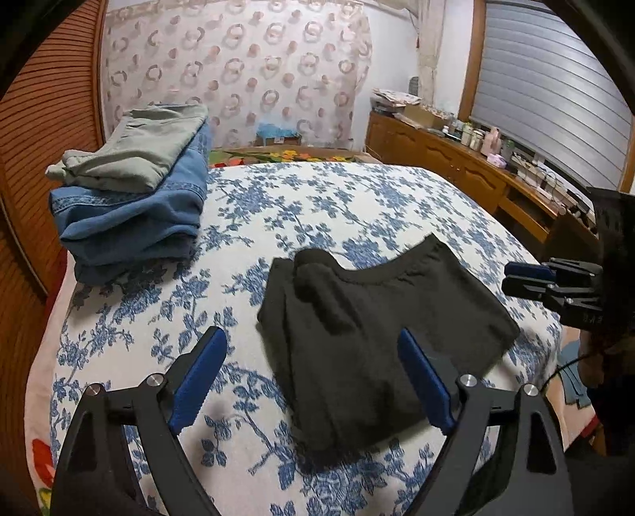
The depth at the point at (168,128) is 232 millimetres.
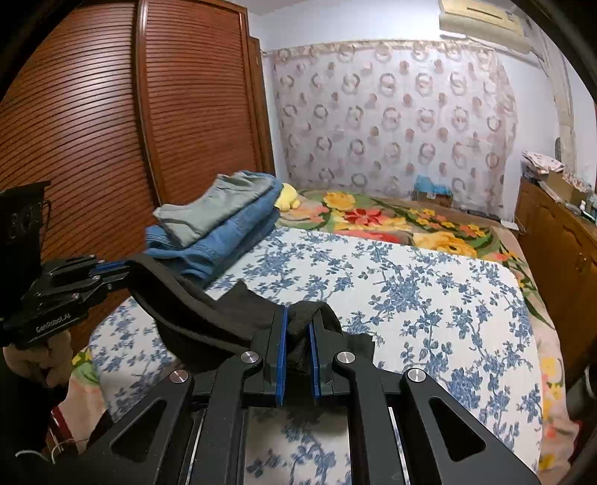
The depth at the point at (347,140) is 1824 millimetres.
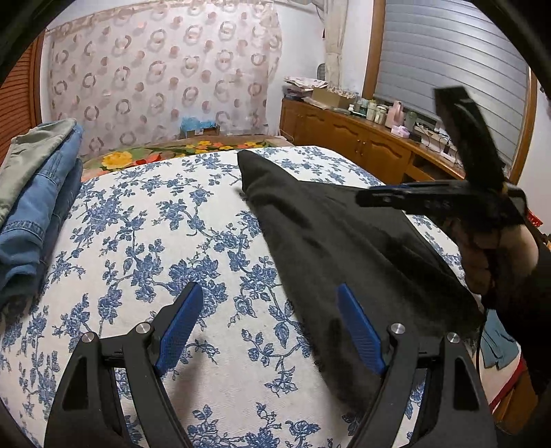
The depth at the point at (365,95) is 1446 millimetres.
